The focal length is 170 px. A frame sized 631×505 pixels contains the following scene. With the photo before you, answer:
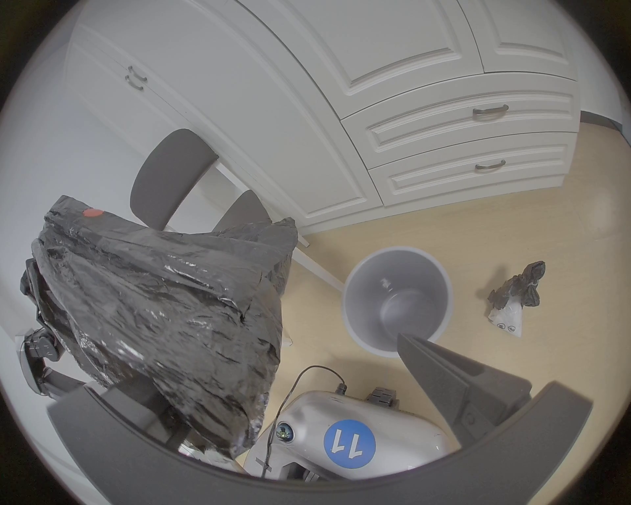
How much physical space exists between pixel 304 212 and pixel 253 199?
12.00 inches

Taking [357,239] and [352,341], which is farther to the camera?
[357,239]

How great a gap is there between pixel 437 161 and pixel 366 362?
2.183ft

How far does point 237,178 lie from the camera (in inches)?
25.12

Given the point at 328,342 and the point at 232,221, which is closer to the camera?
the point at 232,221

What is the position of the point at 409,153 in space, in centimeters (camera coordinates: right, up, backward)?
(28.1, 29.4, -41.9)

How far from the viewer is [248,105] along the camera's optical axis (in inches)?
14.52

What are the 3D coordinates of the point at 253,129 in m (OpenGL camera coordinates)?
(-0.190, 0.386, -0.440)

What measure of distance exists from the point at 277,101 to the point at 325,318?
0.736 metres

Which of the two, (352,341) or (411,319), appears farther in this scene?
(352,341)

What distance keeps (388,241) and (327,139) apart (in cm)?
43.7

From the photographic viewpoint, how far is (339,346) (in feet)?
1.825

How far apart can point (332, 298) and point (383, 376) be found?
13.38 inches

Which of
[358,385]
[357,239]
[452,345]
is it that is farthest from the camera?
[357,239]

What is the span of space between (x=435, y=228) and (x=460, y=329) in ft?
1.177

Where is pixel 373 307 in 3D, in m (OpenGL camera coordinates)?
(0.179, -0.163, -0.488)

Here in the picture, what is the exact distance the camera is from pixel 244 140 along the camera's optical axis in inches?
18.83

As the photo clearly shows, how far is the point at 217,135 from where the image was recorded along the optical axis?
0.464 meters

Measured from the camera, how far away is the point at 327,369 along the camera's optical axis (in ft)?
1.729

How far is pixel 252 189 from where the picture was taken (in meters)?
0.689

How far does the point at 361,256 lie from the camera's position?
2.286 feet

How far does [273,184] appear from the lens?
648mm

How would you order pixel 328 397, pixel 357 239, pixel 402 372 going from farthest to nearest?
pixel 357 239, pixel 402 372, pixel 328 397
